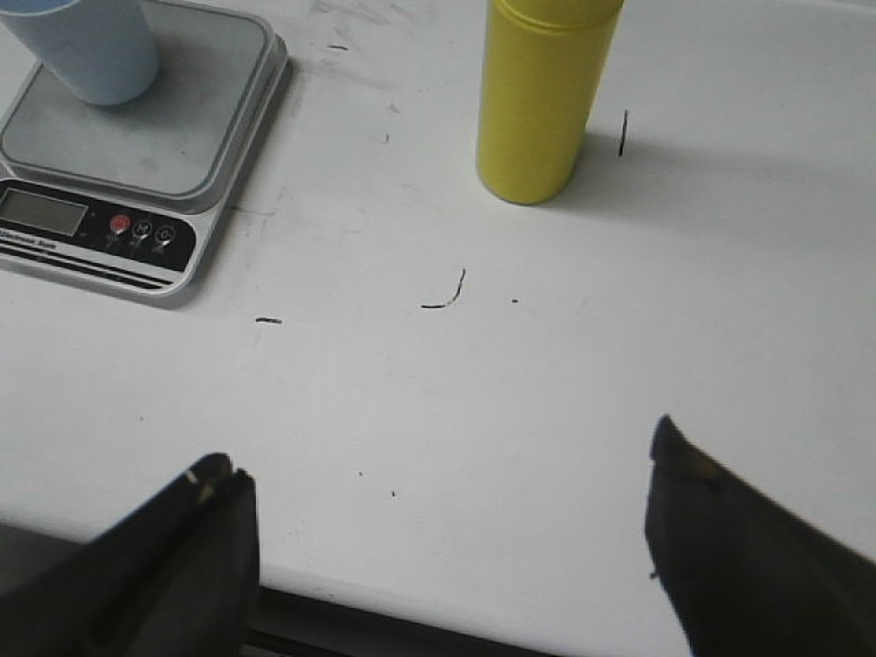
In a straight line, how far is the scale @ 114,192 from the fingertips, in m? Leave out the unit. 0.366
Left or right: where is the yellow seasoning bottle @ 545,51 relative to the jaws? right
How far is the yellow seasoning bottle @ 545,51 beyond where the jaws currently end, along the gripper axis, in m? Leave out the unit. 0.230
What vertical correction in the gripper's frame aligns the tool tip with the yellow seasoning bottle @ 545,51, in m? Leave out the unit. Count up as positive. 0.074
